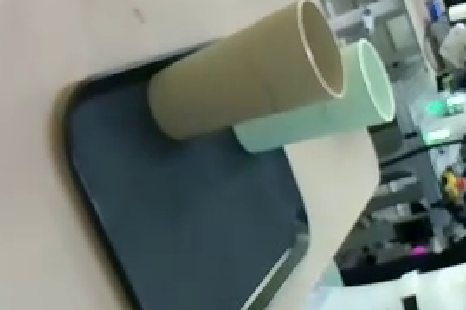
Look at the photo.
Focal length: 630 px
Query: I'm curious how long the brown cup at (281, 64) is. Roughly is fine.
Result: 17 cm
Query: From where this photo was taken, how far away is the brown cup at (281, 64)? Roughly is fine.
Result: 48 cm
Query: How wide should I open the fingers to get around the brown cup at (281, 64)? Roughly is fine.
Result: 7 cm
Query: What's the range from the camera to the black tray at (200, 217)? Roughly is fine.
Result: 57 cm
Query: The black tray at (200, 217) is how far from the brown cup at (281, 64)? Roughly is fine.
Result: 17 cm
